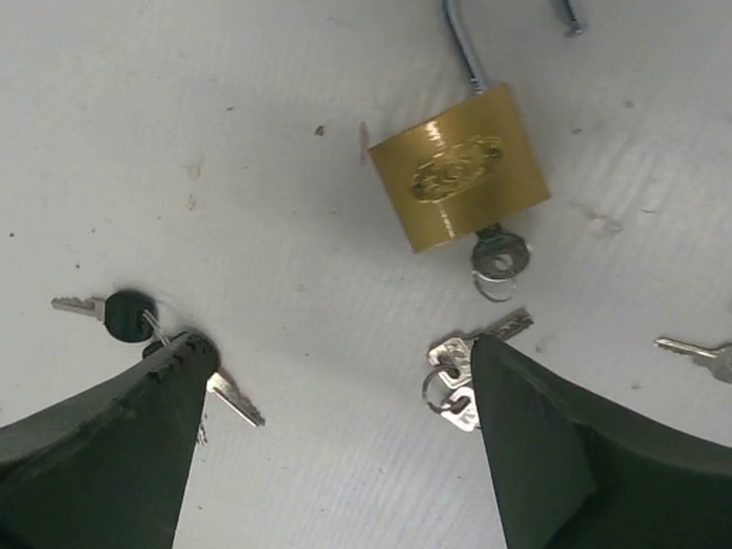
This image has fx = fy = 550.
**Question:** Rejecting the object shown lower in the frame, which of the brass padlock at (461,170) or the key at (121,312) would be chosen?
**Answer:** the brass padlock

**Question:** To make the key at (121,312)'s bounding box enclose the brass padlock at (461,170) as well, do you extend it on the left or right side?
**Answer:** right

**Question:** Which side of the key at (121,312) is its far side from the gripper, left or right, as the camera sees it?
**Answer:** left

